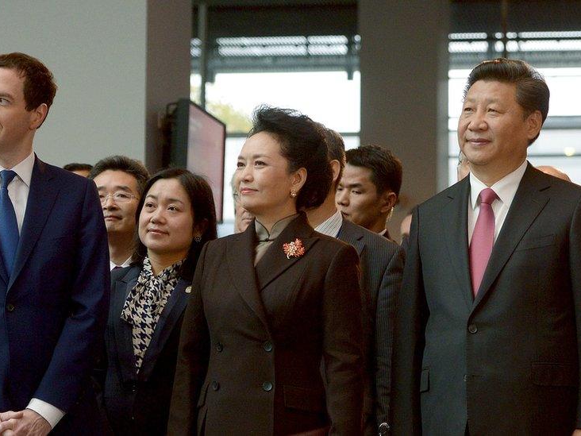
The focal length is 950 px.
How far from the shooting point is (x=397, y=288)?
9.95 ft

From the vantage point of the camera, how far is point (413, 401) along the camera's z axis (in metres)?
2.55

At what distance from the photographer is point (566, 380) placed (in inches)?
93.6

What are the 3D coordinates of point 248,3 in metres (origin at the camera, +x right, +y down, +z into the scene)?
(-0.53, -2.72, 12.02)

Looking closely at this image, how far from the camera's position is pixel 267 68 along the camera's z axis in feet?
38.9

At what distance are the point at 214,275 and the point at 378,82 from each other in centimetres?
830

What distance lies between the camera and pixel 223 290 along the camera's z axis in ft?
8.38

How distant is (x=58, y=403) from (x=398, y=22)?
876cm

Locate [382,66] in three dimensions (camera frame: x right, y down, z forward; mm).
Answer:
(1022, -1691, 10625)

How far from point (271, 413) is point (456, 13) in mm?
9765

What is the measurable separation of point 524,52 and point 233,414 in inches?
384

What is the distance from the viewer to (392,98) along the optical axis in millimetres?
10557

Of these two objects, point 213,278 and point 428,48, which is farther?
point 428,48

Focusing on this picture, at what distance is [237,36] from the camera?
471 inches

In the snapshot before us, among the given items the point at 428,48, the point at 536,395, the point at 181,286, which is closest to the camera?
the point at 536,395

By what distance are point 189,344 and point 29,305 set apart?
17.3 inches

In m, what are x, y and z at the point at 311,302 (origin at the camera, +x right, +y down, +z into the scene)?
(0.06, 0.22, 2.51)

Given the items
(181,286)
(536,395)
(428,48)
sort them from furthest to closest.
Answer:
(428,48) → (181,286) → (536,395)

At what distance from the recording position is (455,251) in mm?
2542

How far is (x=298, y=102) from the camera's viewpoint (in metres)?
11.7

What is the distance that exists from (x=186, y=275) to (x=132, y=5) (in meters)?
3.03

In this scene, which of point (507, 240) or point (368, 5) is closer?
point (507, 240)

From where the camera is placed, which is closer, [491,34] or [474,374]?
[474,374]
